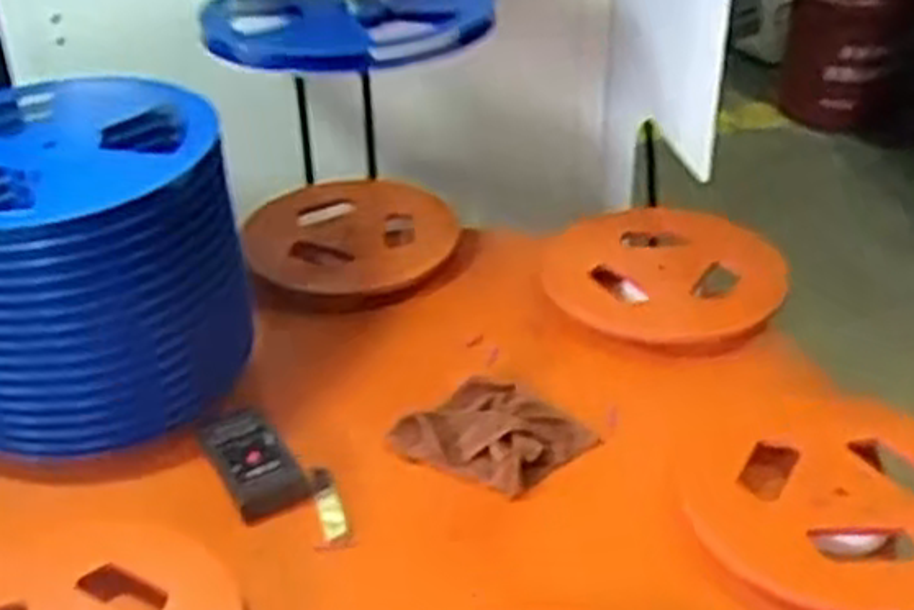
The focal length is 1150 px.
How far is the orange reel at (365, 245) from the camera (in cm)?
146.8
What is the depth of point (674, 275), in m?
1.317
